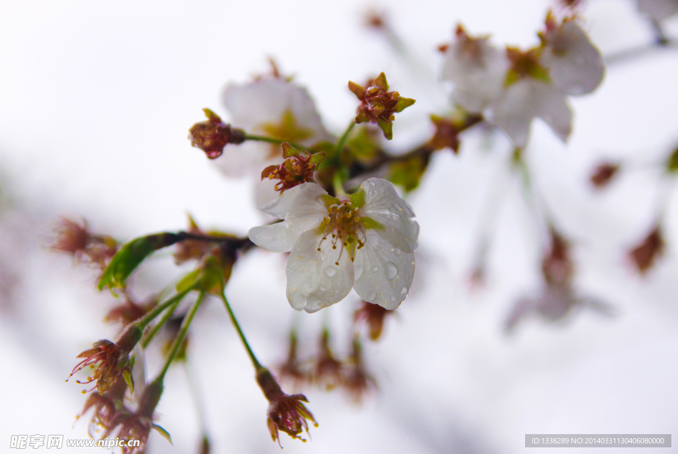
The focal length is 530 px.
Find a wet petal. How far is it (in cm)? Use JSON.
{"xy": [317, 274], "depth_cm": 8.8}
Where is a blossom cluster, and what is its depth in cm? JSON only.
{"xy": [525, 77], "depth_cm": 11.1}
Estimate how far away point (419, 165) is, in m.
0.12
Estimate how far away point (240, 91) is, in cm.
11.5
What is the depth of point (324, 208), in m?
0.09
